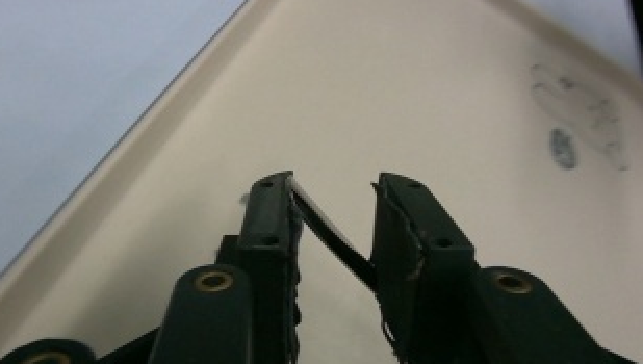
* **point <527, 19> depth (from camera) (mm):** 325
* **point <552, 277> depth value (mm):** 201
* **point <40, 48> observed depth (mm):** 153
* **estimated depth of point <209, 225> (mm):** 141
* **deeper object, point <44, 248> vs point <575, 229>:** point <575, 229>
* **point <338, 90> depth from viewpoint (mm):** 206
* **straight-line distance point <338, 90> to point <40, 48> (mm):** 118
